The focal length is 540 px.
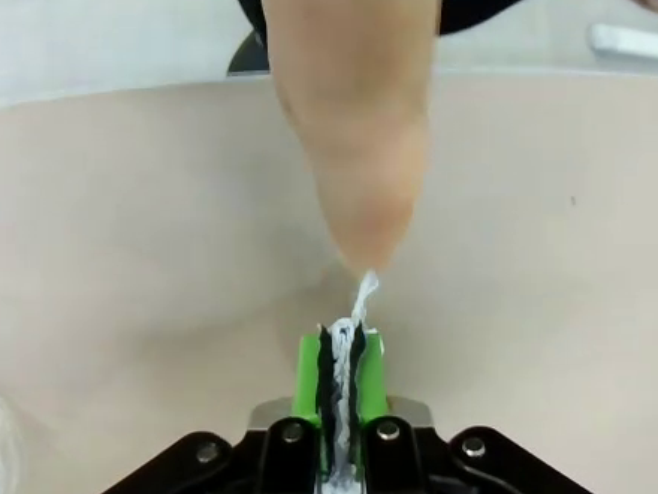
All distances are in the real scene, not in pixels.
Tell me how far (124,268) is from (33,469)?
94 millimetres

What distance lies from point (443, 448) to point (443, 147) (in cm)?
10.2

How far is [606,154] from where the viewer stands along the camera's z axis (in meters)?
0.18

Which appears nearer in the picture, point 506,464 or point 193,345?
point 506,464

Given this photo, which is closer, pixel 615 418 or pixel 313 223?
pixel 313 223

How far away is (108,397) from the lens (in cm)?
17.6

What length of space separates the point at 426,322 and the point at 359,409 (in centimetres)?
6.7

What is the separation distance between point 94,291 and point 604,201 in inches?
7.24

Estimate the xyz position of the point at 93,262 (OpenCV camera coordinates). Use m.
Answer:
(-0.078, 0.006, 0.168)

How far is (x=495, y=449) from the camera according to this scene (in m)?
0.10

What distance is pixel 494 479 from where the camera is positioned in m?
0.09

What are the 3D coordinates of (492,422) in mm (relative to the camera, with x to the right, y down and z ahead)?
(62, 67, 192)

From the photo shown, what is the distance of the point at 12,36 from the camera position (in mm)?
889

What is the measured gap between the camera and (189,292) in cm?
17.3

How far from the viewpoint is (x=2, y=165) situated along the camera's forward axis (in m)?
0.16

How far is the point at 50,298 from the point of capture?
16.9 cm

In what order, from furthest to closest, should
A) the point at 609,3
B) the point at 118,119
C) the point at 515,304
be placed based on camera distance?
the point at 609,3
the point at 515,304
the point at 118,119

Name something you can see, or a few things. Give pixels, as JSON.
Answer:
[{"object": "white paper ball", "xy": [359, 298]}]
